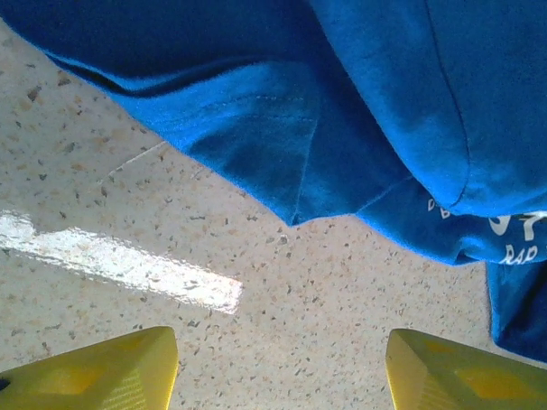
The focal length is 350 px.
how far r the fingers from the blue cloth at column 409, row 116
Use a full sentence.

The blue cloth sits 9.3 centimeters from the gripper's fingertips.

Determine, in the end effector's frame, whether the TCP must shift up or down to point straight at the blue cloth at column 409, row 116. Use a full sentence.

To aim directly at the blue cloth at column 409, row 116, the end effector must shift, in its own frame, up.

